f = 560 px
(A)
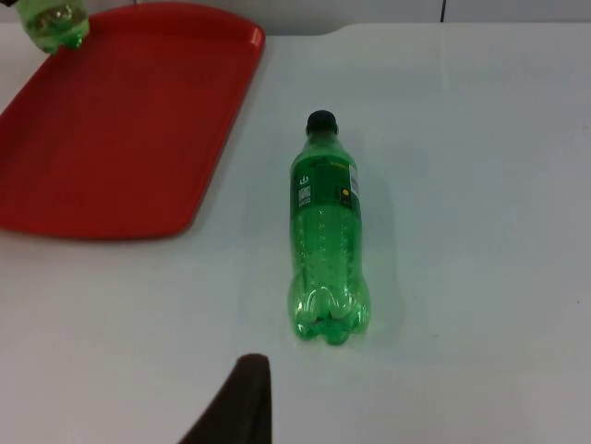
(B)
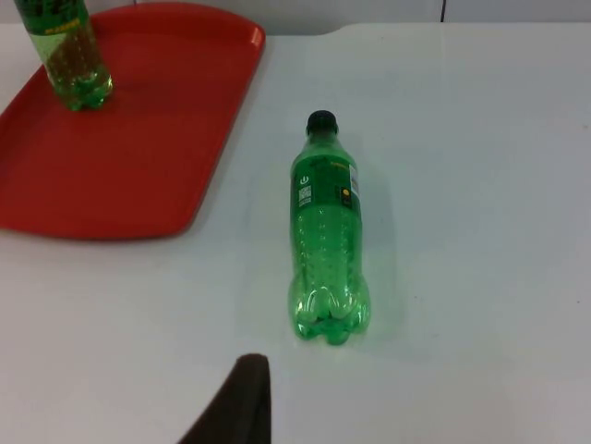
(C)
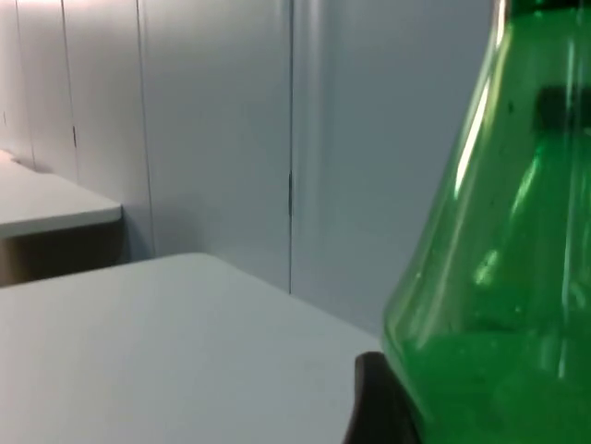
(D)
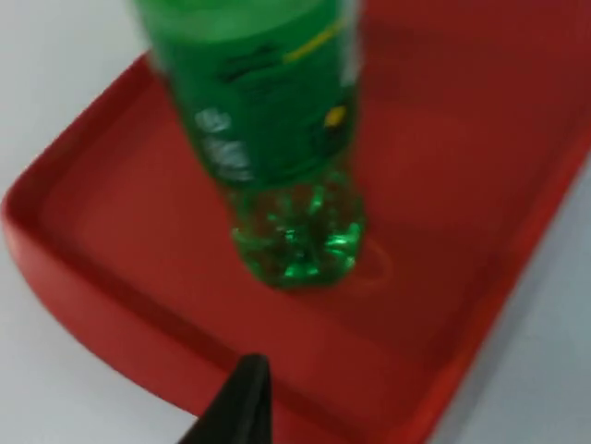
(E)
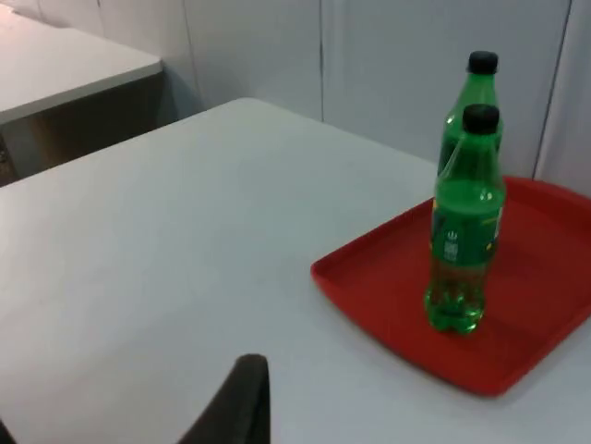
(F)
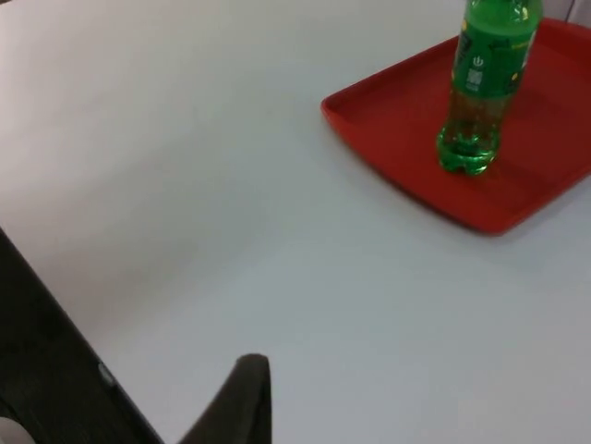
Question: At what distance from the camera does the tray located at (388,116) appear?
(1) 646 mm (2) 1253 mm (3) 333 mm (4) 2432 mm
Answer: (1) 646 mm

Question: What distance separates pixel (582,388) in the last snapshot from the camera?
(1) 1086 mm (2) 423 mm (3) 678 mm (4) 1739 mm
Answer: (2) 423 mm

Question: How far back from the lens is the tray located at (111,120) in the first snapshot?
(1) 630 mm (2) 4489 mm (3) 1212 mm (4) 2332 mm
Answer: (1) 630 mm

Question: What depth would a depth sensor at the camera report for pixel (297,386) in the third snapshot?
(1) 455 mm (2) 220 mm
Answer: (1) 455 mm

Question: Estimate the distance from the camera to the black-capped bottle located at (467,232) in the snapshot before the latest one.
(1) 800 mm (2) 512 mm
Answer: (2) 512 mm

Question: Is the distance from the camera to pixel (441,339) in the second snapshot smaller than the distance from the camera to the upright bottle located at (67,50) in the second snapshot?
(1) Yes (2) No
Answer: (1) Yes

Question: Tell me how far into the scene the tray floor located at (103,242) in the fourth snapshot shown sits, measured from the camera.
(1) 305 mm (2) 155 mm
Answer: (1) 305 mm

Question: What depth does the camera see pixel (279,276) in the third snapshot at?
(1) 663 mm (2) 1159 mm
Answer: (1) 663 mm

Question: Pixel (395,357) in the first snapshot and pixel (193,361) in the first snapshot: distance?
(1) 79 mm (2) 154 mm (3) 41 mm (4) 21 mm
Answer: (2) 154 mm

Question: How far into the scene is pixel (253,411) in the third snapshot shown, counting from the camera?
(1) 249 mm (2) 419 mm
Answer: (2) 419 mm

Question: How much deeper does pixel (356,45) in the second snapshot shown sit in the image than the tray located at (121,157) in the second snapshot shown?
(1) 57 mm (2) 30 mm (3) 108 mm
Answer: (3) 108 mm

